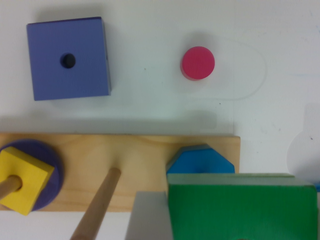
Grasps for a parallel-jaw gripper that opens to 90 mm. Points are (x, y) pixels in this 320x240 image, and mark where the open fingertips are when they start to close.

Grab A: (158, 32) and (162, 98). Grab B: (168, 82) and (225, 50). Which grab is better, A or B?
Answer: B

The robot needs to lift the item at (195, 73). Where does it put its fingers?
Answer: [[179, 45], [213, 83]]

